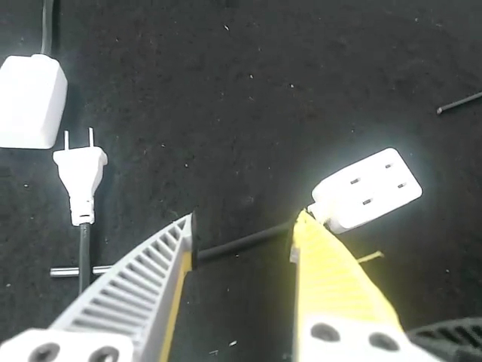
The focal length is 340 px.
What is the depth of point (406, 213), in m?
0.195
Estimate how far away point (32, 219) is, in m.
0.177
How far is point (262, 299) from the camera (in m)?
0.170
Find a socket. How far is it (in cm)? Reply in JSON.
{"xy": [369, 189], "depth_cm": 17.7}
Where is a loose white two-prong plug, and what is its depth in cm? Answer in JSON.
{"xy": [79, 170], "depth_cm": 17.6}
